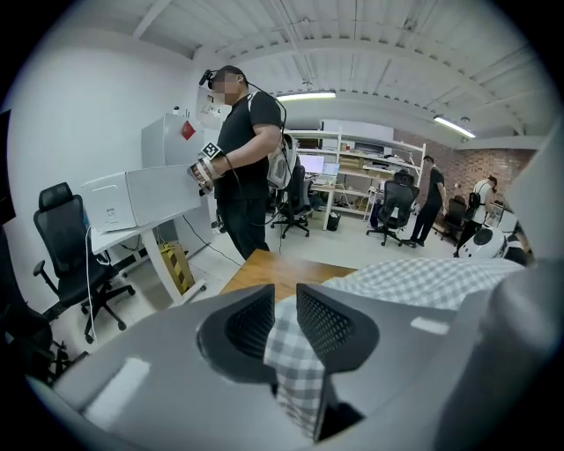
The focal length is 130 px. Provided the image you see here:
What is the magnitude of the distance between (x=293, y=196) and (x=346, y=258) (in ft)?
3.705

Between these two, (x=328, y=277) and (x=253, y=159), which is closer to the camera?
(x=328, y=277)

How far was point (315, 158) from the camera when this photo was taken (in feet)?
8.855

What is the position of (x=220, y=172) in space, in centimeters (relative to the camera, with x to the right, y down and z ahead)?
(-28.2, -21.9, 54.3)

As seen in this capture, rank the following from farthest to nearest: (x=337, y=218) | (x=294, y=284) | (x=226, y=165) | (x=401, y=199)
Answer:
(x=337, y=218) > (x=401, y=199) > (x=226, y=165) > (x=294, y=284)

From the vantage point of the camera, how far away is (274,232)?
2.203 metres

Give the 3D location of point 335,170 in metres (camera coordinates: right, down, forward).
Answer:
(0.982, -0.977, 2.382)

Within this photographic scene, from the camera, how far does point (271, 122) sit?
1.820 feet

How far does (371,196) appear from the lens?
274.4 centimetres

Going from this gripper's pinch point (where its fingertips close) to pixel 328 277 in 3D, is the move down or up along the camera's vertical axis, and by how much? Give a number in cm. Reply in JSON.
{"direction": "down", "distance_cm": 8.2}

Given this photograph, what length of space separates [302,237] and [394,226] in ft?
4.934

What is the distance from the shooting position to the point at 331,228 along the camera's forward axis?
238.0 centimetres

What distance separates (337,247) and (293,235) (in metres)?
0.708

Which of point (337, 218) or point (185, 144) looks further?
point (337, 218)

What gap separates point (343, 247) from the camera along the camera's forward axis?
189.2cm

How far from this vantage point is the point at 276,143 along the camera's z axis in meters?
0.583

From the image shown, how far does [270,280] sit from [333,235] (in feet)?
6.904

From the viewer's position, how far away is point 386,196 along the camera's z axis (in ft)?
5.893

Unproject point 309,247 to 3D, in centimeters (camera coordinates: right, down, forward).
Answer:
(36.2, 37.8, 184.3)

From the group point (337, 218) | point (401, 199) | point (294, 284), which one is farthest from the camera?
point (337, 218)

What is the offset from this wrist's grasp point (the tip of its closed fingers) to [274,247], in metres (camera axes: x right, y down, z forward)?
(-0.140, 0.316, 1.701)

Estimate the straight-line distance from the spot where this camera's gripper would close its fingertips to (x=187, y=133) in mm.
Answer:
1671

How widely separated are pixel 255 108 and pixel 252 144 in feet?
0.700

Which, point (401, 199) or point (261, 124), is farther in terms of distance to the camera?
point (401, 199)

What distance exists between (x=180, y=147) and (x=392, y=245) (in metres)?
3.277

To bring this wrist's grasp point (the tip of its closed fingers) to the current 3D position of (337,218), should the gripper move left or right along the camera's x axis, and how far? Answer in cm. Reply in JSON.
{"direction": "right", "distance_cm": 93.6}

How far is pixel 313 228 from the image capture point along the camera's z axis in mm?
2396
